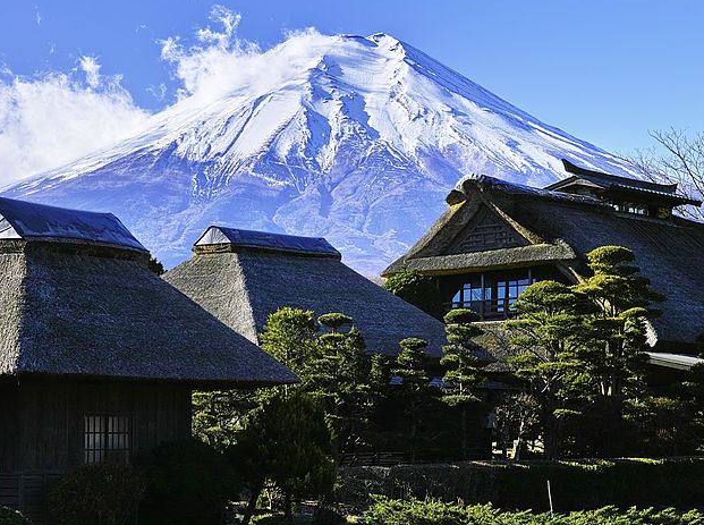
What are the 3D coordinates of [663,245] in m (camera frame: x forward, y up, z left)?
(45.95, 0.63, -11.51)

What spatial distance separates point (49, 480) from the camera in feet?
66.5

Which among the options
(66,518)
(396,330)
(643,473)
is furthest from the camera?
(396,330)

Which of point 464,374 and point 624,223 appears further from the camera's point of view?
point 624,223

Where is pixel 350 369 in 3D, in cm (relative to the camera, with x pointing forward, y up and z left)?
(2997, -259, 3)

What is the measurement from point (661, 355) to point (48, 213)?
1907cm

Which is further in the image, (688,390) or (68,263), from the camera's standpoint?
(688,390)

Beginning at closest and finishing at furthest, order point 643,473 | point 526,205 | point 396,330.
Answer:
1. point 643,473
2. point 396,330
3. point 526,205

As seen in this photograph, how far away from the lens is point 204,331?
902 inches

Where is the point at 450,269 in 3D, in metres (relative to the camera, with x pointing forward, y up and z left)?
(43.30, -0.24, -3.45)

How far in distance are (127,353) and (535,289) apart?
535 inches

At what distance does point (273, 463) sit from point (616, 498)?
29.9 ft

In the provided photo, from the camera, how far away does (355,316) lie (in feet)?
116

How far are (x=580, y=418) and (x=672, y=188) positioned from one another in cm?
2237

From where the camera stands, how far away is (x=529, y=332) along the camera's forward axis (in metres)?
33.0

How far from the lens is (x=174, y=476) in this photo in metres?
20.6

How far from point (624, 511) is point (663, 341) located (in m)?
11.9

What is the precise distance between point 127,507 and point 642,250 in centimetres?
2800

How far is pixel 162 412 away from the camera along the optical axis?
22.1 metres

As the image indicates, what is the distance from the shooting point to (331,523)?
21180 millimetres

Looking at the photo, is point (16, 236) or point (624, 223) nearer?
point (16, 236)

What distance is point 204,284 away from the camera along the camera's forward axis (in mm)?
36578

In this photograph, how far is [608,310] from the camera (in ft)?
110
